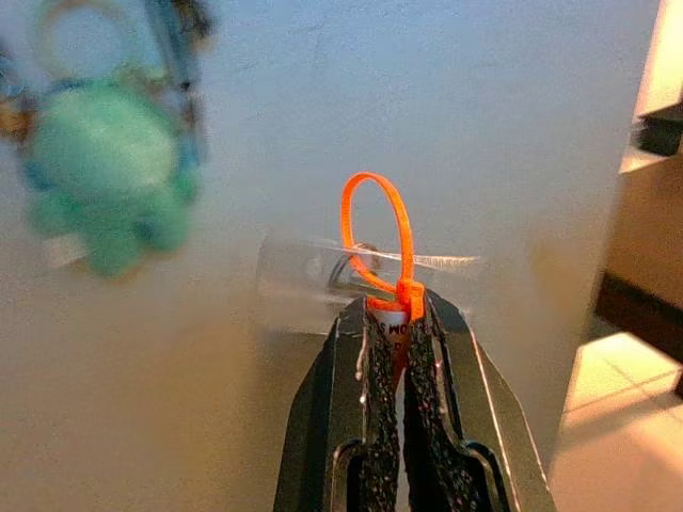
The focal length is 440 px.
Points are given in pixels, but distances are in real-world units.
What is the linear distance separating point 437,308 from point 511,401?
26 mm

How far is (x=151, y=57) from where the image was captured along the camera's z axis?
0.718 feet

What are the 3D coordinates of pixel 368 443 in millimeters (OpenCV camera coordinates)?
(4, 30, 68)

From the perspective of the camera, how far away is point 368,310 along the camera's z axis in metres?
0.097

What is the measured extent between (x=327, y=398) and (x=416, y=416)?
0.67 inches

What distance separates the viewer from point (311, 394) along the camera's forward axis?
77mm

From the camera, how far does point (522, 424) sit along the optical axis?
69 mm

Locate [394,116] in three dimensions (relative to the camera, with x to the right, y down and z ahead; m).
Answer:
(0.032, -0.089, 0.278)

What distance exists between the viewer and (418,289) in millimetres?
103

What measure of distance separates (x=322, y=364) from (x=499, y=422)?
0.032m

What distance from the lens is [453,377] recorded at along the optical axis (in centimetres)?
7.6

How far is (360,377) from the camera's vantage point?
77 mm

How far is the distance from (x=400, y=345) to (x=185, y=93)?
193mm

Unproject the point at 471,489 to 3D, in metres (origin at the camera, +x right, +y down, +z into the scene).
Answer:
(0.018, 0.034, 0.063)

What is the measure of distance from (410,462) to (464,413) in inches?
0.71

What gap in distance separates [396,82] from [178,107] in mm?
130

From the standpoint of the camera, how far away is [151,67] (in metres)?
0.219

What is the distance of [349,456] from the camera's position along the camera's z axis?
0.213ft
